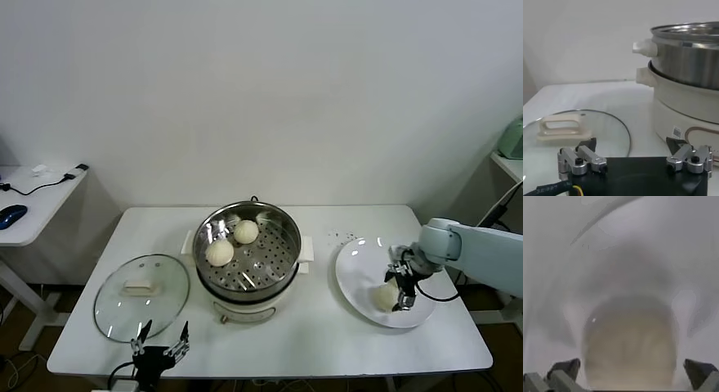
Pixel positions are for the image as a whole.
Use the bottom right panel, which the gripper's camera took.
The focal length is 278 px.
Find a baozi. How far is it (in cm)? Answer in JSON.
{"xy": [629, 345], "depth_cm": 25.1}
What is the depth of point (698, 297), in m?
0.257
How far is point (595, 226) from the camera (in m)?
0.244
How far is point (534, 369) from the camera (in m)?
0.246
